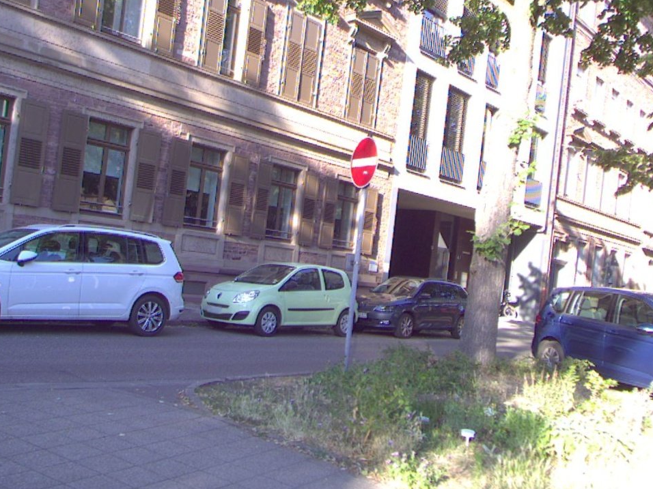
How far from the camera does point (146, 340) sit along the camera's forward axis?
1058 cm

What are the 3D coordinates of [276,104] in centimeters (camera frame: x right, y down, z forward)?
(-134, -360, 1799)

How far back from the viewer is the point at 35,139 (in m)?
13.2

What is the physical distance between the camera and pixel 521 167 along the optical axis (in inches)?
391

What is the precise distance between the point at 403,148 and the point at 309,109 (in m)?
4.46

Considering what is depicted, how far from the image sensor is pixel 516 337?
21759 millimetres

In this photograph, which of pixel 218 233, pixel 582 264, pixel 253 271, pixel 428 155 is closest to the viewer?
pixel 253 271

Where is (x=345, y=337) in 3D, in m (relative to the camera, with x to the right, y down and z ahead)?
(0.41, 1.98, 14.78)

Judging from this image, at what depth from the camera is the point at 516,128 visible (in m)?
9.55

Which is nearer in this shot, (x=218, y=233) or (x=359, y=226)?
(x=218, y=233)

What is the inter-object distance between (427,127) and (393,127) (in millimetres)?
2163

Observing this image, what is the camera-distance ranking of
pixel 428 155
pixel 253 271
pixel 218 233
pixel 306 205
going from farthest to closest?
pixel 428 155, pixel 306 205, pixel 218 233, pixel 253 271

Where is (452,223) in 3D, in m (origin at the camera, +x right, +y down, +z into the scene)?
(5.53, -0.89, 29.93)

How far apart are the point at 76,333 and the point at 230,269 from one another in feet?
22.3

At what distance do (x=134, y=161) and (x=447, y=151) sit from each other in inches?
494

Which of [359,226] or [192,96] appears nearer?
[192,96]

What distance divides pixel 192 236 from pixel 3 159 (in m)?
4.67

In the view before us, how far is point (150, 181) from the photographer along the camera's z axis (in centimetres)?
1522

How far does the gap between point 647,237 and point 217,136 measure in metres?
32.0

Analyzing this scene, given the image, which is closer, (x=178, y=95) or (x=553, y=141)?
(x=178, y=95)

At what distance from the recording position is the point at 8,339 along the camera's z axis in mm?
9054

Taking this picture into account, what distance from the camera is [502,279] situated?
9.44m

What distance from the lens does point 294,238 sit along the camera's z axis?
18.9 metres
